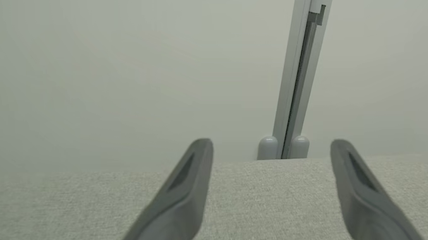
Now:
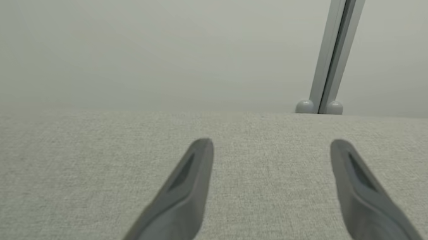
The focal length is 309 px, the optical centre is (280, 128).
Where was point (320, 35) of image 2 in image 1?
[280, 67]
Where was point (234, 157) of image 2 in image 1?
out of view
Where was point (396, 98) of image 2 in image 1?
[364, 129]
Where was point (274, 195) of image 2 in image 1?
out of view
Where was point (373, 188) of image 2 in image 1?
on the gripper
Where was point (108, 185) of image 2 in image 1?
out of view
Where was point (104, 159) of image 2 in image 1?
out of view
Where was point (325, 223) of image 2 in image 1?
out of view
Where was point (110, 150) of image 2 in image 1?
out of view
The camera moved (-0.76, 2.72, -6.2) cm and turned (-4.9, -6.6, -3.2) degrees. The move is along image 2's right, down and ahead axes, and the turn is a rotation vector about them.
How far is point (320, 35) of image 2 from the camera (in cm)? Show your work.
Match in image 1: (280, 67)
Lens distortion: small
Corrected for the turn = (280, 67) rotated by (4.9, 6.6, 3.2) degrees = (320, 40)
Parallax in y = 40 - 35 = 5 px, too small to triangulate
Depth by eye ≈ 60.4 cm
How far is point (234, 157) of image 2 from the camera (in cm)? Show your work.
Match in image 1: out of view, so can't triangulate
Depth by eye ≈ 27.4 cm
